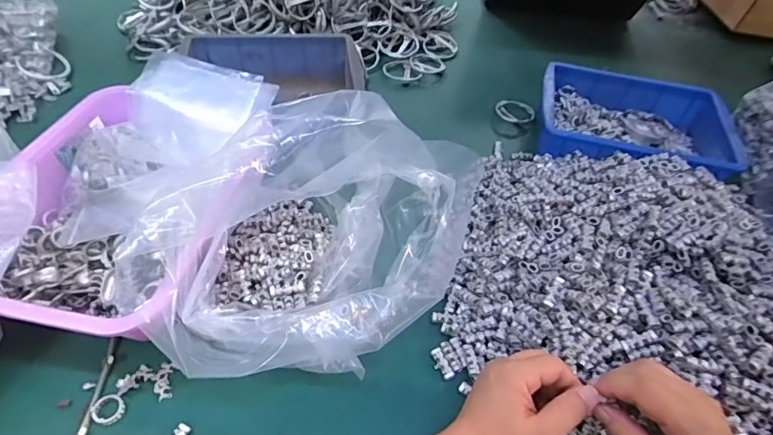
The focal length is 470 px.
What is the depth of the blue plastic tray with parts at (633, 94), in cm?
65.5
